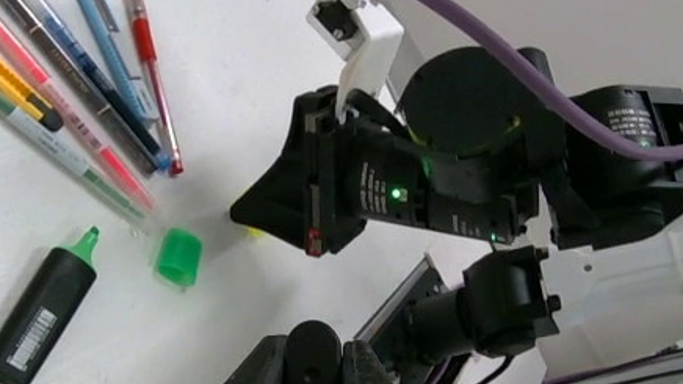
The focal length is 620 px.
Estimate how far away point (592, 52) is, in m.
0.746
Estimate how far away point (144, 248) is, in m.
0.384
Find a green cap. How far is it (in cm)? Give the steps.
Pixel: (180, 254)
Endpoints: (172, 283), (188, 232)
Size in pixels = √((188 − 172)² + (283 − 232)²) = 53 px
Real size ≈ 3.5 cm
Distance from the camera = focal length × real size ÷ size in pixels = 620 × 3.5 ÷ 53 = 40.9 cm
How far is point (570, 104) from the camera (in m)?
0.261
